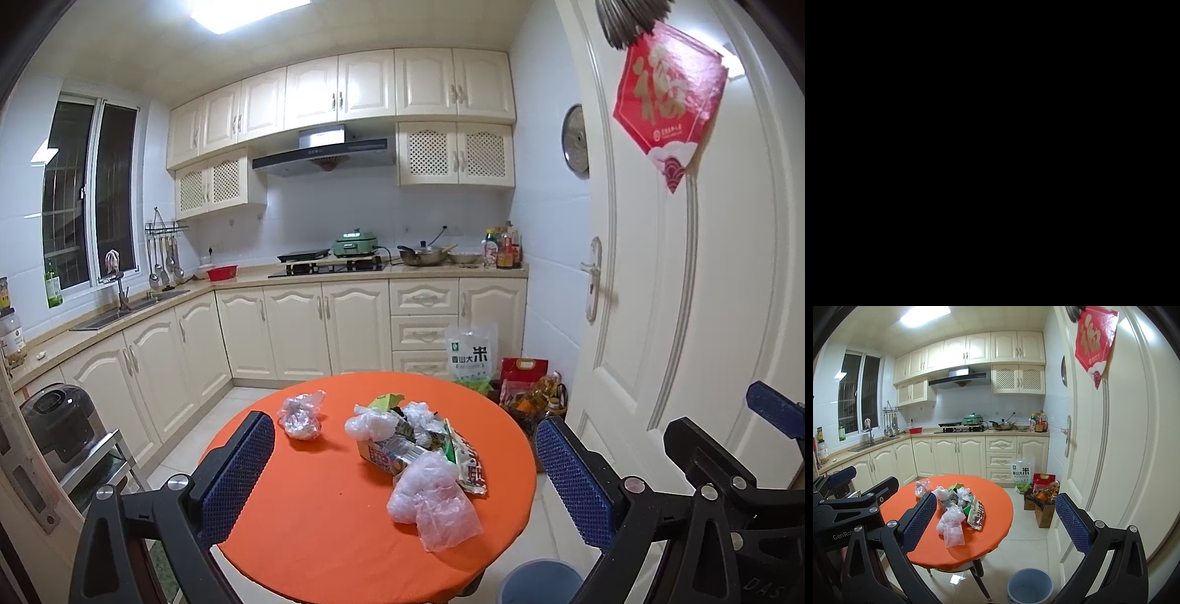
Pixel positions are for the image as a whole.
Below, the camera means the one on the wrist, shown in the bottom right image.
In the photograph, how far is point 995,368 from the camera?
1.774 meters

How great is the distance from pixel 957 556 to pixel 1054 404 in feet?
5.326

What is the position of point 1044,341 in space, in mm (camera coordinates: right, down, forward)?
(705, -1593, 1451)

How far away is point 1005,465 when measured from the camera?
1906mm

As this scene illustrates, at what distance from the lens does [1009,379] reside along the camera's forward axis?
180.8 centimetres

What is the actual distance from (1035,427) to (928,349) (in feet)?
7.055

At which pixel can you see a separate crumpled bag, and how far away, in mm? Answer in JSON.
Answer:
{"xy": [922, 486], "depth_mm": 599}

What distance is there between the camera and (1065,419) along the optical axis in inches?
46.18

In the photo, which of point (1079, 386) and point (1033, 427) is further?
point (1033, 427)

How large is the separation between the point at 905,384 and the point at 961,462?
5.949ft

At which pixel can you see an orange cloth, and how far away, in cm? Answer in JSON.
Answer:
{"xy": [996, 512], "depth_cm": 48.5}

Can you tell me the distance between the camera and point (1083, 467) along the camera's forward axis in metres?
0.564

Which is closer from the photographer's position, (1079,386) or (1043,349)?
(1079,386)

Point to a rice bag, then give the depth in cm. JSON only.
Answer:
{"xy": [1020, 473], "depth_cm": 179.4}

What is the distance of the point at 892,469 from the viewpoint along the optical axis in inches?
62.42

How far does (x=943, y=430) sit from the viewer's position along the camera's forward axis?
210.2 cm

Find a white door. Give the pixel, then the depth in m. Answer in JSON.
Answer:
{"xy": [1111, 443], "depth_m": 0.340}

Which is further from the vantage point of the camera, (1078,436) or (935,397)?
(935,397)

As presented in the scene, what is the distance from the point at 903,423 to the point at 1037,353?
263.8 centimetres

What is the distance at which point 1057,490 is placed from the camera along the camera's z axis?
1198 millimetres

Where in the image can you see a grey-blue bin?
[1029, 586]

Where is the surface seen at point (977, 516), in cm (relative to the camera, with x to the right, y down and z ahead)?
(-5.5, 20.5, 42.7)
